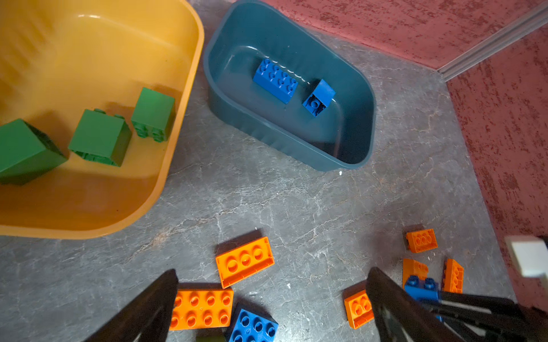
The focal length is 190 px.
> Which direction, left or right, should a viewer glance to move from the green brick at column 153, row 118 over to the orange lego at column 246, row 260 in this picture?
right
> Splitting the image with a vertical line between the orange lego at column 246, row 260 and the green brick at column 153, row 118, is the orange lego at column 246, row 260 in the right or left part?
right
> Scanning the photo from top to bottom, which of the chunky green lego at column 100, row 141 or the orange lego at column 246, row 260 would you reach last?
the orange lego
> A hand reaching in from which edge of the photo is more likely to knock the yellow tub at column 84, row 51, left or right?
left
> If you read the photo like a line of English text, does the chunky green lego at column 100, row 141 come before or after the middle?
before
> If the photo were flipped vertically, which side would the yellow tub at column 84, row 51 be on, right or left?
left
